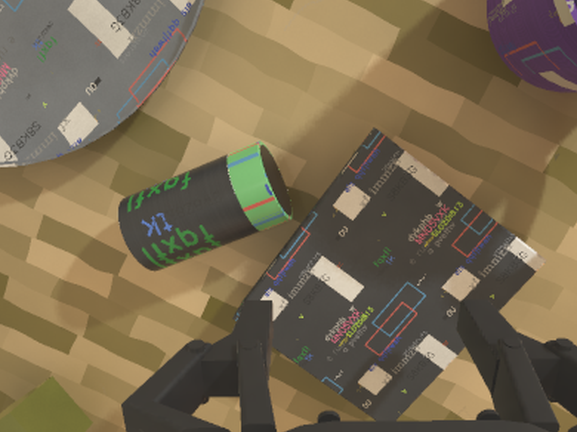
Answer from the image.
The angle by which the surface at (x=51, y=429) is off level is 90 deg.
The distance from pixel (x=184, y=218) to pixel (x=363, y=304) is 7.7 cm.
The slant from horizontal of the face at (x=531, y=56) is 88 deg.
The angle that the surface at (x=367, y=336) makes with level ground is 0 deg.
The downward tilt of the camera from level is 77 deg.
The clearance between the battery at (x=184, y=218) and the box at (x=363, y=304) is 0.5 cm.
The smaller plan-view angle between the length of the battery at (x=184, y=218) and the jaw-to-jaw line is 22 deg.
